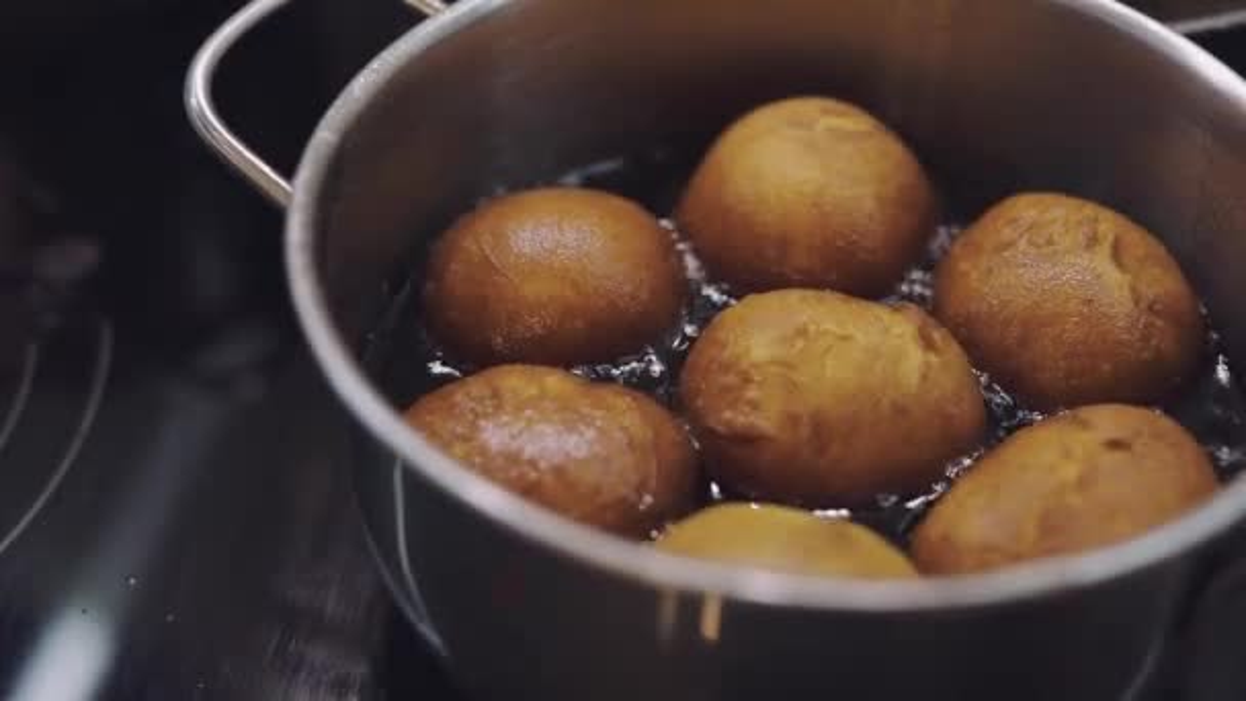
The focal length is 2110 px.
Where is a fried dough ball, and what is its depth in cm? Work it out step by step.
Position in the image: (1066, 490)
Endpoints: (912, 542), (1199, 447)
Size in pixels = √((1199 - 912)² + (542 - 447)²) = 302 px
True size ≈ 6.5 cm
Depth = focal length × true size / size in pixels = 2110 × 6.5 / 302 = 45.4 cm
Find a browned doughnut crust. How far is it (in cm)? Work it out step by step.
Position in the image: (828, 398)
Endpoints: (681, 388), (982, 406)
Size in pixels = √((982 - 681)² + (406 - 388)²) = 302 px
True size ≈ 6.9 cm
Depth = focal length × true size / size in pixels = 2110 × 6.9 / 302 = 48.2 cm
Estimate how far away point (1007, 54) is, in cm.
56.4
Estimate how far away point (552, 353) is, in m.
0.520
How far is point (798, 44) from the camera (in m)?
0.586
